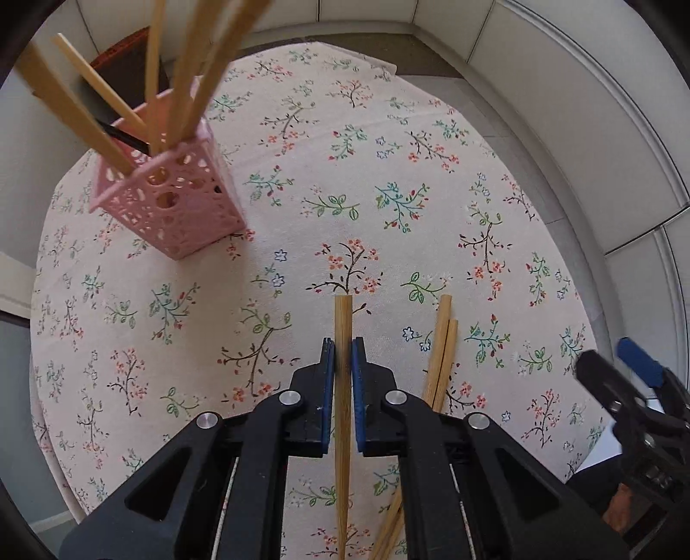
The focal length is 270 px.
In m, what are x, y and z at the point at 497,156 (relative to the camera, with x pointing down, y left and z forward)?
(-0.138, -0.166, 0.234)

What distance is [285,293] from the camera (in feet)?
0.592

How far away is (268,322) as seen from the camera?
0.174m

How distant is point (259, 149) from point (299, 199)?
0.072 meters

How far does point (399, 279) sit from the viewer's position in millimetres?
189

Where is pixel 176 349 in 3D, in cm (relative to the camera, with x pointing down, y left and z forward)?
(5.0, 12.5, 16.3)

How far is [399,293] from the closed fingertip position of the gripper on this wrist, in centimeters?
7.3

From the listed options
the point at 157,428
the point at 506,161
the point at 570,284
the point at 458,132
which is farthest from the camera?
the point at 506,161

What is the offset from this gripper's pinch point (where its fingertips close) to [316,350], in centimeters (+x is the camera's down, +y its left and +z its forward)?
(1.0, 1.9, 4.1)

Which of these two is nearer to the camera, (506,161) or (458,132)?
(458,132)

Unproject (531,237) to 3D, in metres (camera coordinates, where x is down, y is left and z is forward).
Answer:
(-0.043, -0.180, 0.210)

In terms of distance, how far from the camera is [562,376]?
17.5 cm

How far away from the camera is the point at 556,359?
0.589 ft

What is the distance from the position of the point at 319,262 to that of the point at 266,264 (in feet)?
0.126

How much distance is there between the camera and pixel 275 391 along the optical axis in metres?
0.162

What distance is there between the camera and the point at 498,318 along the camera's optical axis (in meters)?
0.186

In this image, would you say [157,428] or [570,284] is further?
[570,284]

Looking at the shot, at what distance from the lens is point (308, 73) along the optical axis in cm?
24.3

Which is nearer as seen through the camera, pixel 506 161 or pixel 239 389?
pixel 239 389

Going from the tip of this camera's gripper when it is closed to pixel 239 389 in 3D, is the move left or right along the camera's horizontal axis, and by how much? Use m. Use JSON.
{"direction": "left", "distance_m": 0.072}

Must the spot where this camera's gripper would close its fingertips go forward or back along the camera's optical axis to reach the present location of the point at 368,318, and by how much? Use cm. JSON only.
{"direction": "forward", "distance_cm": 4.9}

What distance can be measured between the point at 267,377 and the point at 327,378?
95 mm

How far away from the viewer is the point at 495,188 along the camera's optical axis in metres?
0.220

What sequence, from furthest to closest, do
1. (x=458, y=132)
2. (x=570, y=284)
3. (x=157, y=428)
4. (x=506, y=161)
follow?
(x=506, y=161) > (x=458, y=132) > (x=570, y=284) > (x=157, y=428)

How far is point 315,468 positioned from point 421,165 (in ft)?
0.852

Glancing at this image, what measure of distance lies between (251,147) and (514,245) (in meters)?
0.257

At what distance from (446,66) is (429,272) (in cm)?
100.0
